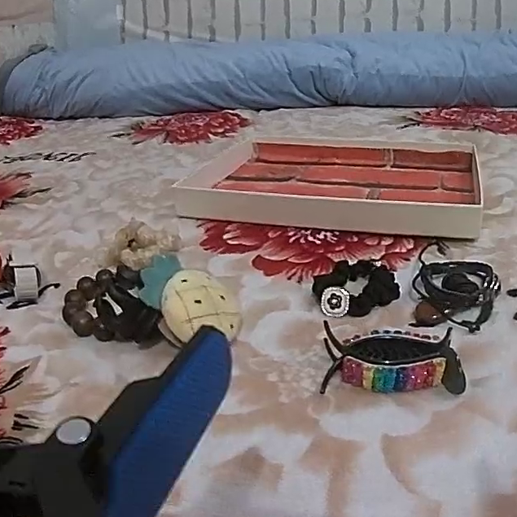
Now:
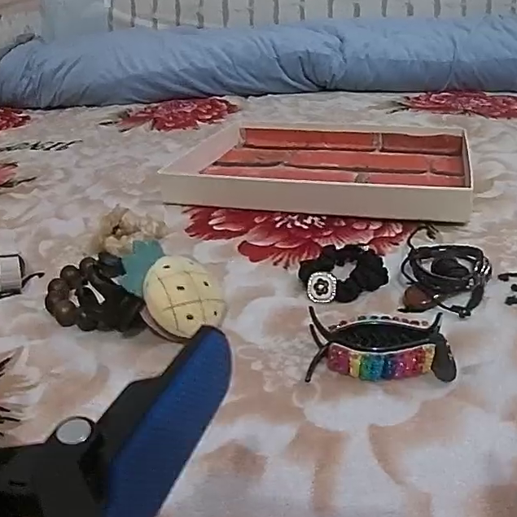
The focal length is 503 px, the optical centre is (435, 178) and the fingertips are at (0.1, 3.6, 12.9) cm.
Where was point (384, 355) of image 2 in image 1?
[396, 368]
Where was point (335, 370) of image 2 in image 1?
[348, 383]
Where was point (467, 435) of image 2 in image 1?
[476, 446]
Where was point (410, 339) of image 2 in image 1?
[422, 352]
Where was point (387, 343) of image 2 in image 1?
[399, 357]
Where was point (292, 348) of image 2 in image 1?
[307, 361]
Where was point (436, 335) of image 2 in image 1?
[447, 349]
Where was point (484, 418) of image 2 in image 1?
[493, 429]
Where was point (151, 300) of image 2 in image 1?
[169, 313]
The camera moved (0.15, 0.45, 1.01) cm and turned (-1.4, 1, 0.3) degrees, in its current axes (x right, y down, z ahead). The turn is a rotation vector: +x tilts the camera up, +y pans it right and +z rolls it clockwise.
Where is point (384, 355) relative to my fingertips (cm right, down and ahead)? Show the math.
Same point in image 1: (396, 368)
Lens distortion: small
With the camera's turn undone = (396, 368) rotated by (1.4, -1, -0.3) degrees = (388, 355)
Parallax in x = 388 - 384 = 4 px, too small to triangulate
Depth by eye ≈ 25.5 cm
Right of the camera ≈ -2.7 cm
Down from the camera ≈ 9.4 cm
From the fingertips = (right, down, depth) - fingertips = (-2.7, 9.4, 25.5) - (0.1, 3.6, 12.9) = (-2.8, 5.8, 12.6) cm
Is that point where the fingertips would close? no
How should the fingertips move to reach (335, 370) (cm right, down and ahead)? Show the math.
Same point in image 1: (348, 383)
Lens distortion: too large to triangulate
Depth by eye ≈ 26.1 cm
Right of the camera ≈ -5.6 cm
Down from the camera ≈ 10.7 cm
From the fingertips = (right, down, depth) - fingertips = (-5.6, 10.7, 26.1) - (0.1, 3.6, 12.9) = (-5.7, 7.1, 13.2) cm
Is that point where the fingertips would close? no
